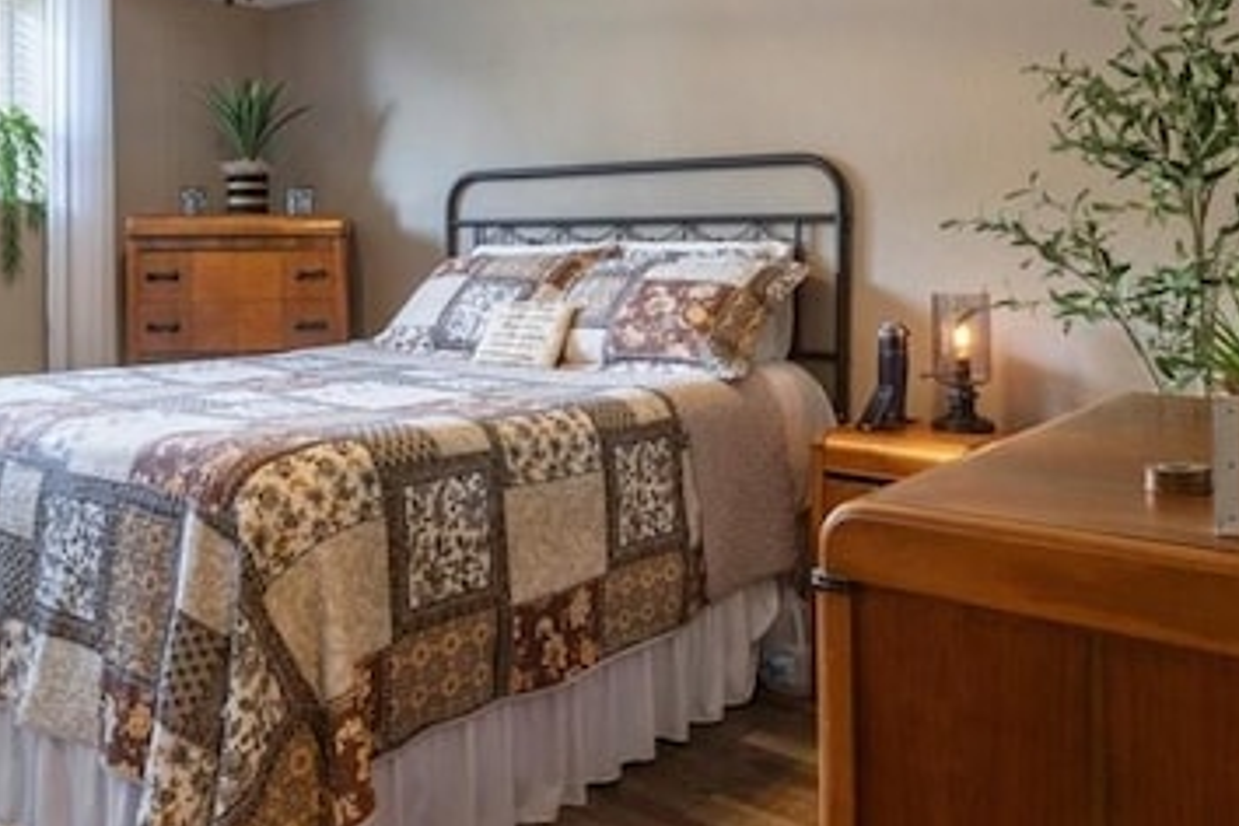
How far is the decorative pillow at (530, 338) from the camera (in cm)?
328.5
